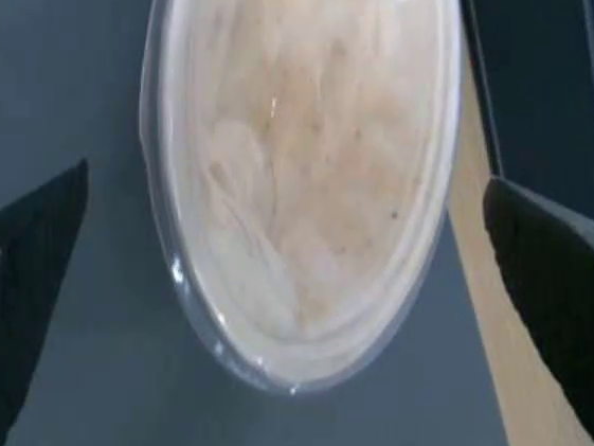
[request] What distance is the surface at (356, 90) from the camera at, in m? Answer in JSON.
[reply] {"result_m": 0.240}
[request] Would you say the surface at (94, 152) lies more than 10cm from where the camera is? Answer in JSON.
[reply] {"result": true}
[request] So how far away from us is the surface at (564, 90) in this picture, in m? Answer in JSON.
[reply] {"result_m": 0.407}
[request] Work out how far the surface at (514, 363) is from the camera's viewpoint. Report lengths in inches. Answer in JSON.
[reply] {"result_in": 18.3}
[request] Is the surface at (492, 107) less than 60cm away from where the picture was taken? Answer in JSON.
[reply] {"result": true}
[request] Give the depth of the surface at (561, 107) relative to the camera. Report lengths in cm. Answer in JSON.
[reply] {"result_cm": 41.2}
